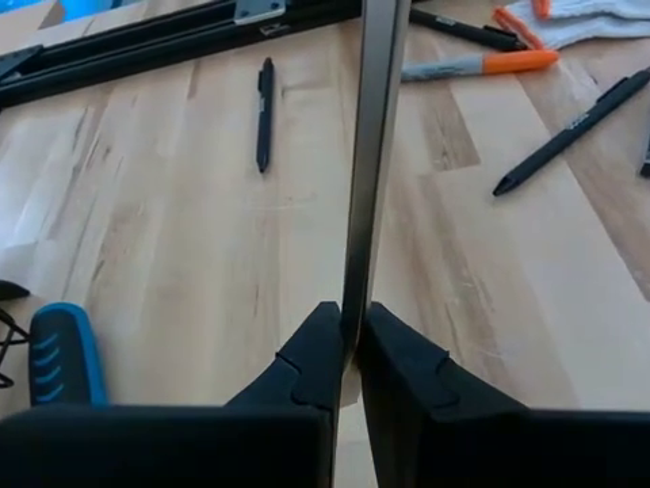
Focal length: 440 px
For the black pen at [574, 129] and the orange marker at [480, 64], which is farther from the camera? In terms of distance to the camera, between the black pen at [574, 129] and the orange marker at [480, 64] the larger belongs to the orange marker.
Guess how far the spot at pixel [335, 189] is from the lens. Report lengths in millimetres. Looking through the camera, the spot at pixel [335, 189] is about 290 millimetres away.
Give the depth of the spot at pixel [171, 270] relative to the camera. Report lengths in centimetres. The spot at pixel [171, 270] sits 27.6 centimetres from the camera.
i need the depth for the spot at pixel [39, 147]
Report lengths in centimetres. The distance between the lens and the spot at pixel [39, 147] is 39.7 centimetres.
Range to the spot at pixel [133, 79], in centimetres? The spot at pixel [133, 79] sits 43.6 centimetres from the camera.
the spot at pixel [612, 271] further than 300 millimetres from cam nope
